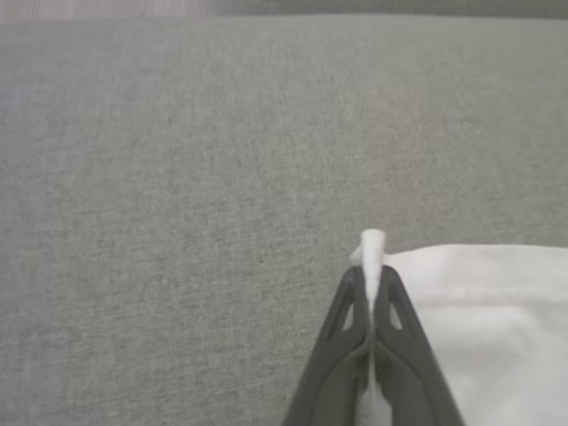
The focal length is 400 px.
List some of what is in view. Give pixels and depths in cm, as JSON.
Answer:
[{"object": "white sleeve", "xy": [541, 357], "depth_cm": 10.8}]

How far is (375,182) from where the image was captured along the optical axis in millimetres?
153

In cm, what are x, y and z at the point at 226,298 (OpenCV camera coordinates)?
(-1.8, 2.7, 13.4)

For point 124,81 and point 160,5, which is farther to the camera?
point 160,5

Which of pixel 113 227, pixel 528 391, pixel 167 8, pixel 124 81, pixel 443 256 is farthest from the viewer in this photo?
pixel 167 8

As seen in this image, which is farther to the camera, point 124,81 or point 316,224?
point 124,81

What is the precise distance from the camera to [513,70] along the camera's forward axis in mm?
187

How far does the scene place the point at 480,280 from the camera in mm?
121

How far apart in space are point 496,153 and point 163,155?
0.13m

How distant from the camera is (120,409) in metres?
0.12

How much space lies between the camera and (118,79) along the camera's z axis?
0.19 meters

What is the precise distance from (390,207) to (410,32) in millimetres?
113

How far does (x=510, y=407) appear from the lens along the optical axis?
0.337 feet

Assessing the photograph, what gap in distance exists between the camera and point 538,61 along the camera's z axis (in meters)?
0.19

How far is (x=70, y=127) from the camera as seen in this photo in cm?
17.6

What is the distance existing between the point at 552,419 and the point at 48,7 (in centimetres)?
90.8

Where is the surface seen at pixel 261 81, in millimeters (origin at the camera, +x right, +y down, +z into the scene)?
(-10, -59, 185)

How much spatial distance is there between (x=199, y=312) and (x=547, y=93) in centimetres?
18.4
